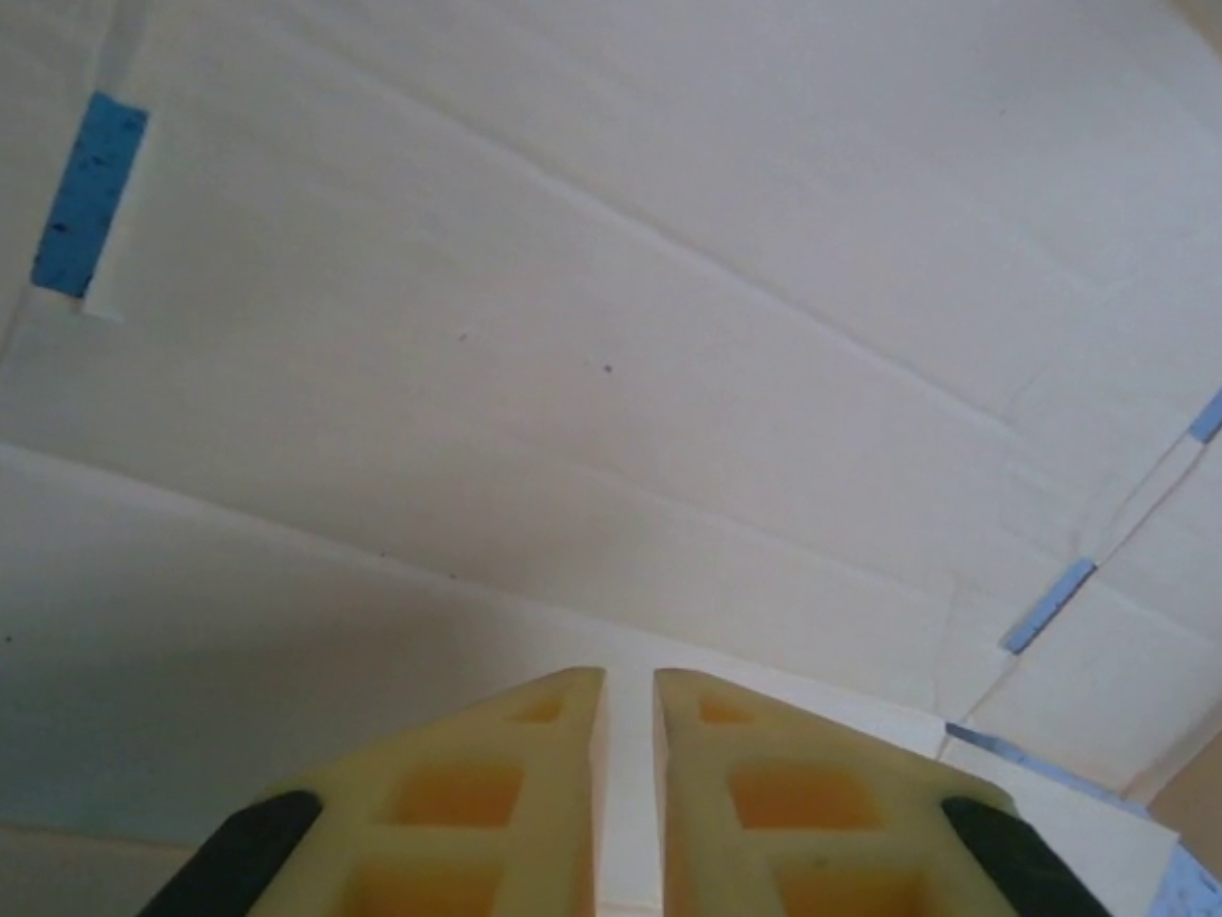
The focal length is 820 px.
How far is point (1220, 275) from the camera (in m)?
0.121
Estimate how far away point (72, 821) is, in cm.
9.6
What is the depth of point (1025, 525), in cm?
12.7
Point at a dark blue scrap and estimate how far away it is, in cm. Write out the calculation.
Location: (110, 131)
Edges: (56, 290), (120, 104)
Span in pixels = √((120 − 56)² + (290 − 104)²) = 197 px
Actual span ≈ 1.8 cm
Depth = focal length × actual span ÷ span in pixels = 820 × 1.8 ÷ 197 = 7.5 cm
